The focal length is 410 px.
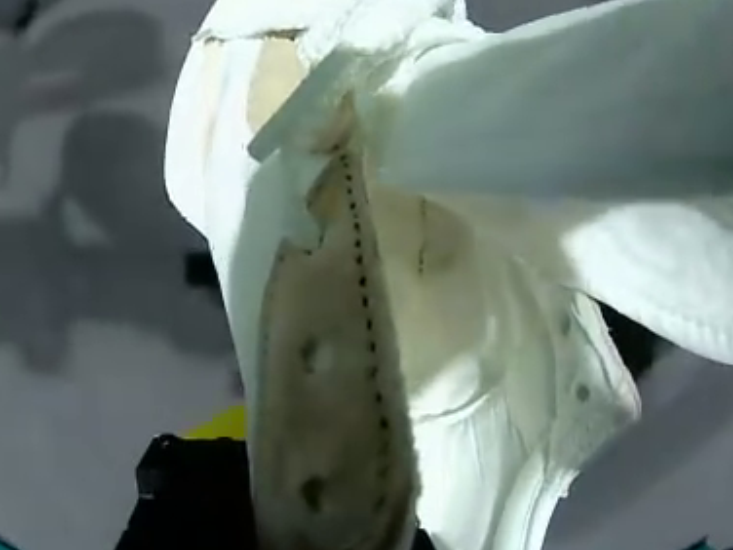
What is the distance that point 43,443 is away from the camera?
0.210m

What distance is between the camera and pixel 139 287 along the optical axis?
8.00 inches

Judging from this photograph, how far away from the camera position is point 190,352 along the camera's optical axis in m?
0.210

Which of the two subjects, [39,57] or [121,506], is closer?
[39,57]

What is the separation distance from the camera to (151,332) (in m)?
0.207

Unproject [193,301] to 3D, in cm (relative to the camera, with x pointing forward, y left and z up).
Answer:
(20.7, 9.1, -1.5)

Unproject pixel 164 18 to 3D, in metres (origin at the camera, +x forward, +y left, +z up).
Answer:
(0.185, 0.112, 0.150)

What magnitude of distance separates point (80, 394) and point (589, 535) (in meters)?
0.400

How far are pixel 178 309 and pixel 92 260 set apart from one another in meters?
0.061

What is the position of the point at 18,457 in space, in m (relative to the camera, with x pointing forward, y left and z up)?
(0.210, 0.257, -0.150)

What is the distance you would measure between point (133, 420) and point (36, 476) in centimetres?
12.7

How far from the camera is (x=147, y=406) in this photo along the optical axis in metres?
0.212

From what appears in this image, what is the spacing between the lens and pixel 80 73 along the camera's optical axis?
18.3 cm

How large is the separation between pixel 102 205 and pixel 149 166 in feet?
0.121

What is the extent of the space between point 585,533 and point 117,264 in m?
0.397

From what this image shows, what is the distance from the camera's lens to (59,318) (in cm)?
20.1

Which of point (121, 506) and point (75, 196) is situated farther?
point (121, 506)

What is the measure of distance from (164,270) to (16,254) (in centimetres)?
11.3

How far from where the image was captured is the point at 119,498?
0.219 metres

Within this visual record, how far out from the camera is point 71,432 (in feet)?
0.690
